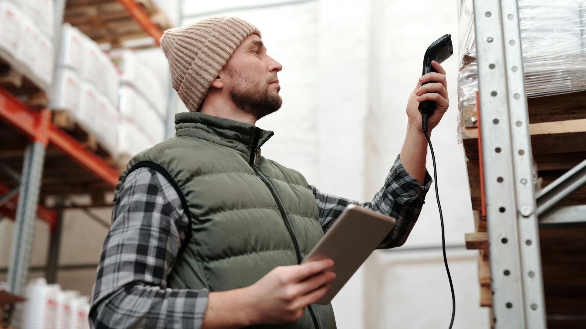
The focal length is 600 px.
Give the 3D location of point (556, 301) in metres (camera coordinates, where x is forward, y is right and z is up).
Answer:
(3.76, 1.65, -0.86)

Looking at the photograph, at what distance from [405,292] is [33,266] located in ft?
17.1

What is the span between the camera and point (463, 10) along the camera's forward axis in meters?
2.23

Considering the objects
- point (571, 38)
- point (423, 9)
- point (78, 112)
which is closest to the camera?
point (571, 38)

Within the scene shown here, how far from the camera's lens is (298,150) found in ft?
21.8

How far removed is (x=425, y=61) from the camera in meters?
2.10

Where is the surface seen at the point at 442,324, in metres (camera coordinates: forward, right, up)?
(5.61, 1.40, -1.50)

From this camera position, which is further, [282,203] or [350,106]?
[350,106]

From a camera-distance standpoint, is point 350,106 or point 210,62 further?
point 350,106

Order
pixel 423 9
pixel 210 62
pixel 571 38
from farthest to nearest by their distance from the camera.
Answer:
pixel 423 9 → pixel 210 62 → pixel 571 38

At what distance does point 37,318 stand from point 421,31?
15.4 feet

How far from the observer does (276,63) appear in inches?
90.1

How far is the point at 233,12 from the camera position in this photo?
24.4 ft

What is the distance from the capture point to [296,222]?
6.41 ft

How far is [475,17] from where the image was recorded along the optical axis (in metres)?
1.64

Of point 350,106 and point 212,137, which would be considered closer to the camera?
point 212,137

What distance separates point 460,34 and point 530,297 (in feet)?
3.84

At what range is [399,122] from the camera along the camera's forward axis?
20.6ft

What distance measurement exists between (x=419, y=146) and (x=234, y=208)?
76cm

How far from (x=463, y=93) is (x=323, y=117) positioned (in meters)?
4.37

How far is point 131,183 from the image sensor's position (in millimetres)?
1729

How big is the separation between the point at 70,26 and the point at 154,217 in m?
5.43

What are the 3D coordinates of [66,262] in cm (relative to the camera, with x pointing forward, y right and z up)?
(814, -309, -133)
